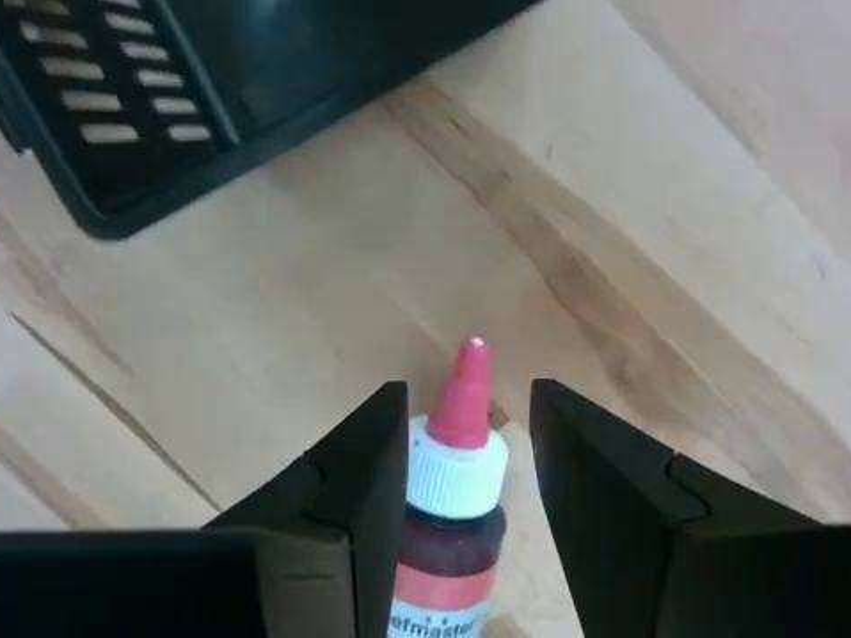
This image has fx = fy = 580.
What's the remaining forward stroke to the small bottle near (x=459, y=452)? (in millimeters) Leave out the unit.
24
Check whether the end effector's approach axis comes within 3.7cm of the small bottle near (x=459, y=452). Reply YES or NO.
YES.
